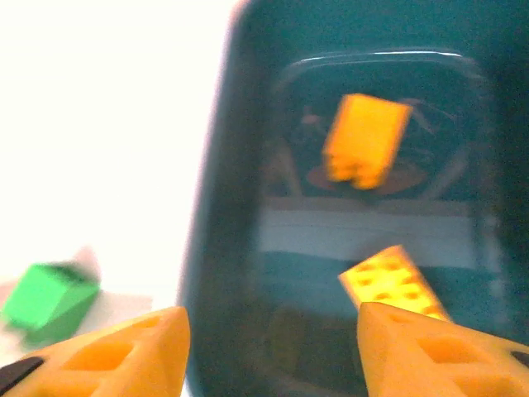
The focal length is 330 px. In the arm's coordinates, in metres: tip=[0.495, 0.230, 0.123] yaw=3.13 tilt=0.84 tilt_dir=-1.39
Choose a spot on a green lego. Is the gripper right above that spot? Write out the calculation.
Green lego: at (50, 302)
Where the gripper would land: (306, 322)
Gap right in the picture ≈ -0.145 m
Gap up in the picture ≈ 0.012 m
Picture right, in the arm's axes = (cos(yaw), sin(yaw)) = (cos(3.13), sin(3.13)) = (-1.000, 0.012)
Picture up, in the arm's axes = (-sin(yaw), cos(yaw)) = (-0.012, -1.000)
Move = gap right × picture right + gap up × picture up = -0.145 × (-1.000, 0.012) + 0.012 × (-0.012, -1.000) = (0.145, -0.014) m
Target = tip + move = (0.495, 0.230) + (0.145, -0.014) = (0.640, 0.216) m
Length of the move = √(0.145² + (-0.014)²) = 0.146 m
Lined up (within 0.02 m)? 0.146 ≥ 0.02, so no
